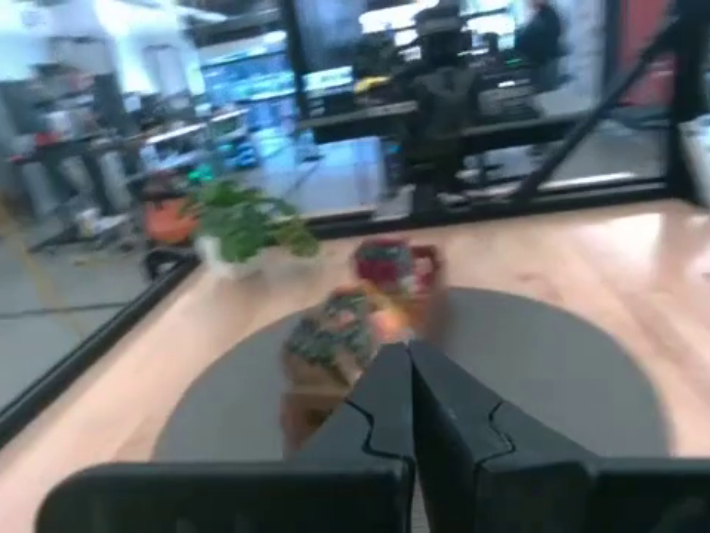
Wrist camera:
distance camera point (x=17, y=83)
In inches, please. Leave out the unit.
137.9
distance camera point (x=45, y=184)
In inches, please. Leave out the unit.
145.9
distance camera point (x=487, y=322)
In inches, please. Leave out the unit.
16.3
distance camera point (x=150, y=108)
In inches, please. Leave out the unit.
148.1
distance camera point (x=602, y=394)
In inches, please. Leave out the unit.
12.2
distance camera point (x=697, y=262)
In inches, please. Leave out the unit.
17.4
